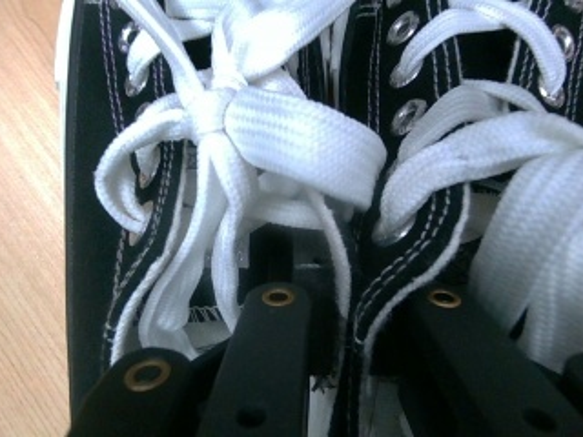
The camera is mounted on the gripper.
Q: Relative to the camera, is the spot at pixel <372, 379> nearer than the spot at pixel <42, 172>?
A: yes
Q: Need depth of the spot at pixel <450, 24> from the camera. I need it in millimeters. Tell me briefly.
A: Looks like 87 mm.
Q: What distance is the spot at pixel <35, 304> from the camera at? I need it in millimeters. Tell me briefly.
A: Roughly 151 mm.
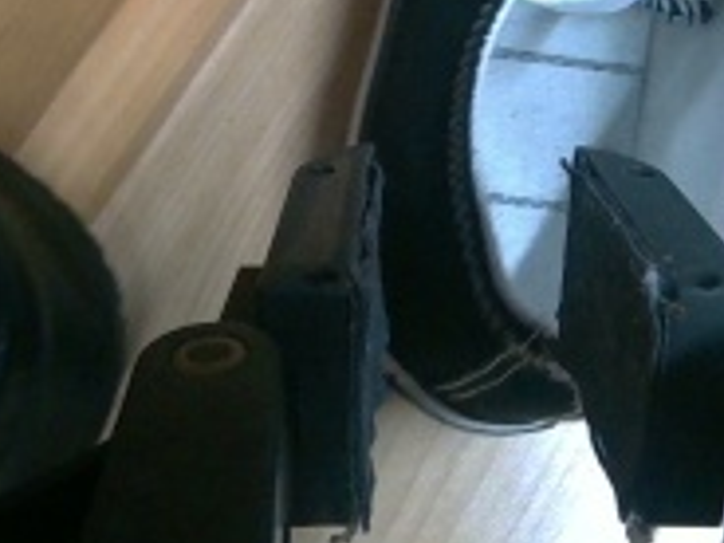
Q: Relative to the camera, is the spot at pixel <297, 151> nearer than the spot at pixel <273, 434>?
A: no
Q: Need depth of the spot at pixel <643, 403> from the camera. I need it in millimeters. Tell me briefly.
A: Looks like 79 mm.
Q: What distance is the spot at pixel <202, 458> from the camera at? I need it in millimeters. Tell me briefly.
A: Roughly 63 mm.
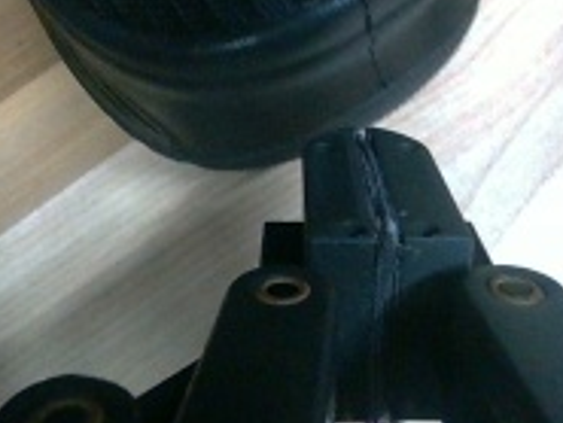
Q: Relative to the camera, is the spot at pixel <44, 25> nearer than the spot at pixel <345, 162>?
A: no
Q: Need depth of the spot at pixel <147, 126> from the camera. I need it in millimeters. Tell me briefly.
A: Looks like 120 mm.
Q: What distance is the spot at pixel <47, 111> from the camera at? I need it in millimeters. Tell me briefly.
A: Roughly 142 mm.
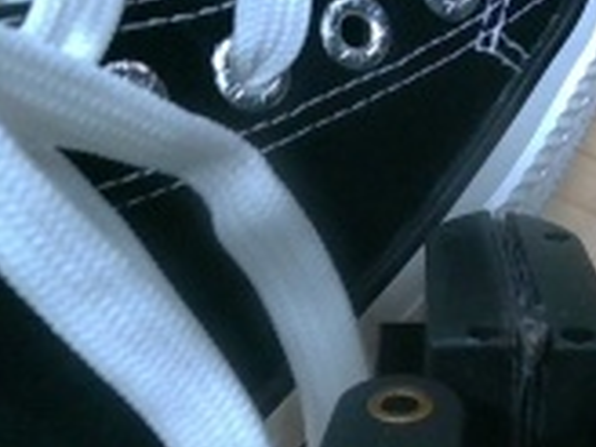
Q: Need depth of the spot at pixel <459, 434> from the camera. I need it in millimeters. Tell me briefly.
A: Looks like 65 mm.
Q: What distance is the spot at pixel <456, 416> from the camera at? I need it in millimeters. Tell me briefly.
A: Roughly 68 mm.
